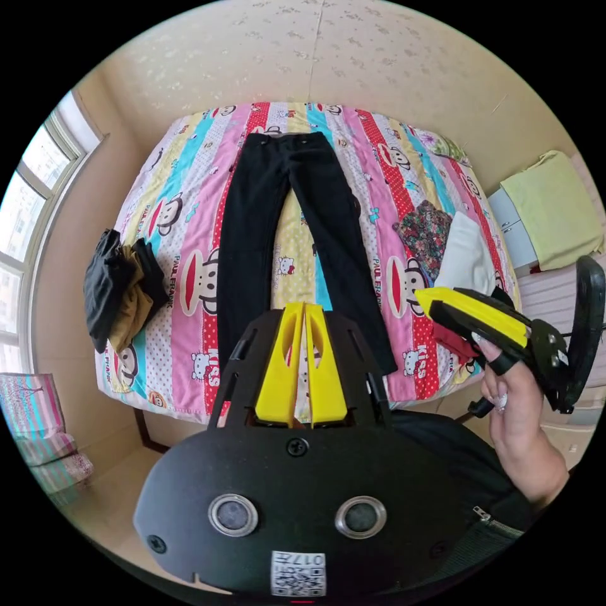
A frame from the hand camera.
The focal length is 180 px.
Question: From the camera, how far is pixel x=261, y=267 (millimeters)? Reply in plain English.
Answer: I'd estimate 638 millimetres.

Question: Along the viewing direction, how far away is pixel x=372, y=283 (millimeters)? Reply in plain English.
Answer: It's about 690 millimetres away.

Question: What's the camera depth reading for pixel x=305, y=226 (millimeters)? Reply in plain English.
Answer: Approximately 698 millimetres.

